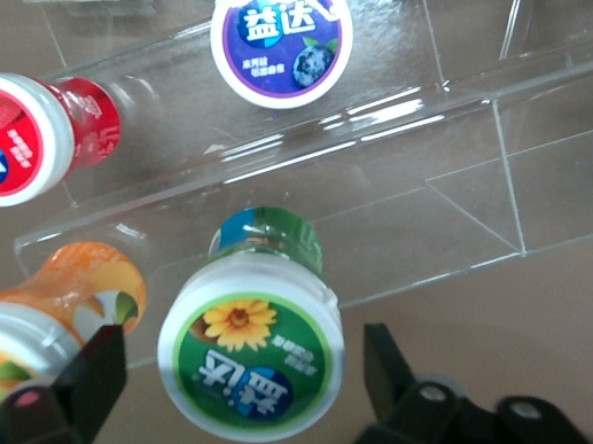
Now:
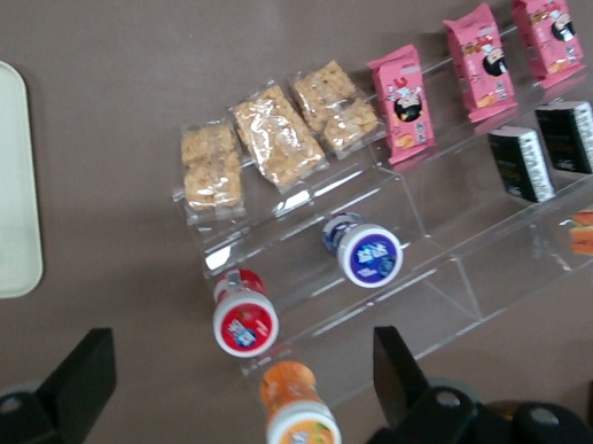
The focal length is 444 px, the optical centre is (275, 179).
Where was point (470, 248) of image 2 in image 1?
[533, 157]
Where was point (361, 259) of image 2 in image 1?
[253, 34]
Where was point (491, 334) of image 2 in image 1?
[541, 308]
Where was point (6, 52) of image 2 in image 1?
out of view
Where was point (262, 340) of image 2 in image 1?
[21, 176]
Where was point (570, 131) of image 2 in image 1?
out of view
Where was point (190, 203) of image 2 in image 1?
out of view
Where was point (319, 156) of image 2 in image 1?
out of view
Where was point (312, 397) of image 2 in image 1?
[57, 305]
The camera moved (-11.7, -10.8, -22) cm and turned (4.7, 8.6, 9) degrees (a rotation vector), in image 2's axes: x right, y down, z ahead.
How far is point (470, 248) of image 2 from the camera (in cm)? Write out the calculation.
In image 1: (533, 157)
Lens distortion: small
Without the rotation = (533, 157) rotated by (-4.7, -8.6, -9) degrees = (447, 161)
Parallax in y = 161 - 248 = -87 px
Pixels from centre = 161 - 179 = -18 px
Depth = (focal length * move down - pixels from centre * move ahead) / parallax = (444 * (-10.8) - (-18) * (-22)) / (-87) = (-4795.2 - 396) / (-87) = -5191.2 / (-87) = 59.7 cm
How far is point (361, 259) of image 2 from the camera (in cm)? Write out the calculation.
In image 1: (253, 34)
Lens distortion: small
Without the rotation = (253, 34) rotated by (-4.7, -8.6, -9) degrees = (167, 81)
Parallax in x = 167 - 361 = -194 px
Pixels from centre = 167 - 275 = -108 px
Depth = (focal length * move right - pixels from centre * move ahead) / parallax = (444 * (-11.7) - (-108) * (-22)) / (-194) = (-5194.8 - 2376) / (-194) = -7570.8 / (-194) = 39.0 cm
